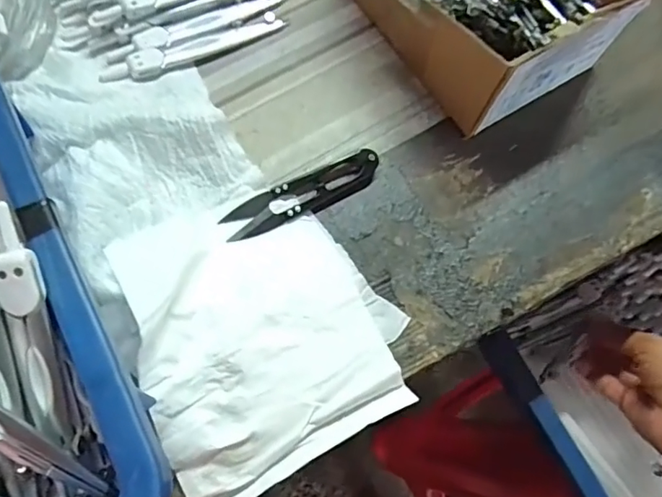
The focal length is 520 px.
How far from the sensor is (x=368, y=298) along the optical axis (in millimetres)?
307

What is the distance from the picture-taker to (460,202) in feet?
1.10

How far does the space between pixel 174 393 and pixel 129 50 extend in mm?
227

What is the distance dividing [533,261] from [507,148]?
7.9 centimetres

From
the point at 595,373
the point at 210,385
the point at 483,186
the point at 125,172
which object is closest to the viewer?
the point at 210,385

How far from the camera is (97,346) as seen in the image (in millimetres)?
194

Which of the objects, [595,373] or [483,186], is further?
[595,373]

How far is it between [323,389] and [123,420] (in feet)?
0.41

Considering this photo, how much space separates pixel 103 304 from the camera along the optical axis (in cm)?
28.1

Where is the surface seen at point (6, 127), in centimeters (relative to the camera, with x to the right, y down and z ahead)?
(-15.0, -5.6, 23.2)

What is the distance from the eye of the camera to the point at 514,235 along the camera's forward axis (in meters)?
0.33

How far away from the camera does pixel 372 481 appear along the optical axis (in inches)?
33.59

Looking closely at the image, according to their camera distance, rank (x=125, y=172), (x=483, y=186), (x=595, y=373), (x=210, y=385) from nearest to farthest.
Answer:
(x=210, y=385), (x=125, y=172), (x=483, y=186), (x=595, y=373)

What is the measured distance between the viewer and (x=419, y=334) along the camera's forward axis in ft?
1.00

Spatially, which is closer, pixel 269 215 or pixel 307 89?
pixel 269 215

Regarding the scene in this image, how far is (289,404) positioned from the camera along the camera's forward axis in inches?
11.04

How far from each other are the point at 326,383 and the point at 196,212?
0.12 meters

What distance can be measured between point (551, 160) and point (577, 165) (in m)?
0.02

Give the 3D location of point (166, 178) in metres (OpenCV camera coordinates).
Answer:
(-0.102, -0.043, 0.317)

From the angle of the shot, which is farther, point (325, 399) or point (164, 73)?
point (164, 73)

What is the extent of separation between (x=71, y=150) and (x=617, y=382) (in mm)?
426

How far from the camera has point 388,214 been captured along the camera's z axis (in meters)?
0.33

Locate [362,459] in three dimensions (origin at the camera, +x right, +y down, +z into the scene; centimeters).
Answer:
(5.1, 34.5, 85.8)
